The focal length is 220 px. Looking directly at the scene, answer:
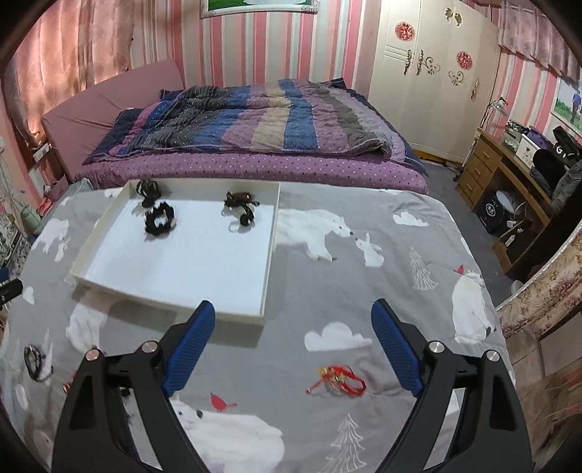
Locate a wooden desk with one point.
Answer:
(509, 175)

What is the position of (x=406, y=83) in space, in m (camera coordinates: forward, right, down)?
(1.640, 1.168, -1.576)

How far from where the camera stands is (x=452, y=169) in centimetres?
220.4

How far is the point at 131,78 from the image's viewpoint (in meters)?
1.27

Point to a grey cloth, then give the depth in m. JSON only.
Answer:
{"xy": [364, 284], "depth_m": 0.296}

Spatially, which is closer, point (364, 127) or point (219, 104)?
point (364, 127)

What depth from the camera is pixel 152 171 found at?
986 millimetres

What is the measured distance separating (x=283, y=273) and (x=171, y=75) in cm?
293.7

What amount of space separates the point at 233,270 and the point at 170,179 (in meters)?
0.23

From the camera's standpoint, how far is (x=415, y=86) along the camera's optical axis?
1.64 metres

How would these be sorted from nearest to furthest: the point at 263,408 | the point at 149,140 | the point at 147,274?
the point at 263,408
the point at 147,274
the point at 149,140

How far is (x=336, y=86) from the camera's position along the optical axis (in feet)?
7.18

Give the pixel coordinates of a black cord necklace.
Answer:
(35,360)

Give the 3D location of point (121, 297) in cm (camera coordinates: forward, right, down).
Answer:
(24.5, -24.4, 8.4)

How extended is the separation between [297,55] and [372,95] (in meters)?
1.04

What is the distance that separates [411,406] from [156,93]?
2.80 meters

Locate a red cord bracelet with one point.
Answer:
(340, 378)

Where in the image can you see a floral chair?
(546, 291)

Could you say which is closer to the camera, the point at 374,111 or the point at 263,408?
the point at 263,408

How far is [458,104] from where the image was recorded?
5.422ft

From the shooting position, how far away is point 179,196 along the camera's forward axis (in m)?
0.39

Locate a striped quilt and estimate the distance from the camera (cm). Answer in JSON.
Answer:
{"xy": [255, 120], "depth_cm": 120.2}

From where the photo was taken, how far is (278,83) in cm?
205.5
